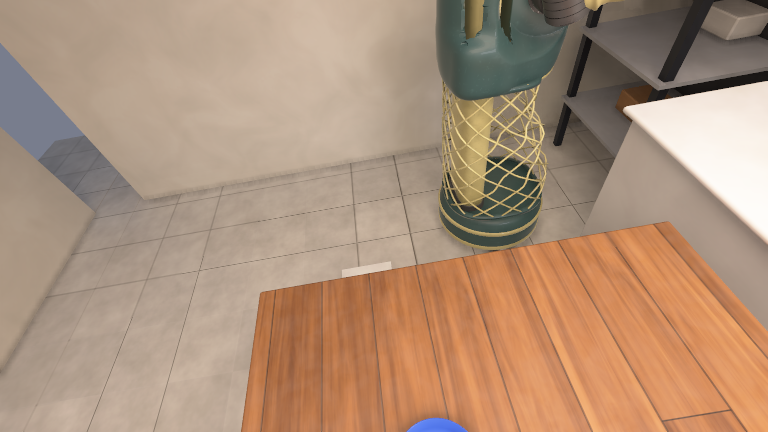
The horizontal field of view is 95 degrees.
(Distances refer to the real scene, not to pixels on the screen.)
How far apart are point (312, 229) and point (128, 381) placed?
117.6 centimetres

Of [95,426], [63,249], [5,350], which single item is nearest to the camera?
[95,426]

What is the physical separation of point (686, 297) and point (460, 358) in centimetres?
58.1

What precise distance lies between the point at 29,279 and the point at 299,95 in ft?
6.249

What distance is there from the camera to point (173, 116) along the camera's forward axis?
2.160m

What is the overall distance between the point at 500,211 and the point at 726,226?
90.4cm

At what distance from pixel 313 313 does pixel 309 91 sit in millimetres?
1583

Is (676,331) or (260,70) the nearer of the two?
(676,331)

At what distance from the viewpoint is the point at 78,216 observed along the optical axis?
2.435 meters

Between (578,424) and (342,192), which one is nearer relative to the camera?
(578,424)

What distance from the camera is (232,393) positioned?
159.4 centimetres

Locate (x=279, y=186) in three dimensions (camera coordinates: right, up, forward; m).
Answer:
(-0.748, 0.211, 2.513)

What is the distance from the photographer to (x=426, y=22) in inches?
76.09

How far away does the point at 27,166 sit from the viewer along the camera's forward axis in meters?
2.146

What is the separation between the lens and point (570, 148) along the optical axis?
237.5cm

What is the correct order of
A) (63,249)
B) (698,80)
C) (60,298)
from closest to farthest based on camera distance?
(698,80) < (60,298) < (63,249)

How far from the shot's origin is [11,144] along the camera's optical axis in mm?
2075

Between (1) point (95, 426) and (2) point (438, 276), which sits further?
(1) point (95, 426)

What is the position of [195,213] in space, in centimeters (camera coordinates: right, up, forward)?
(-131.0, 1.7, 243.9)

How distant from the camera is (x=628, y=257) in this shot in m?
0.958

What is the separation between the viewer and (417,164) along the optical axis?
8.115ft

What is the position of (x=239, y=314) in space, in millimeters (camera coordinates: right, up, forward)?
(-766, -522, 1861)

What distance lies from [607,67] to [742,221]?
69.27 inches
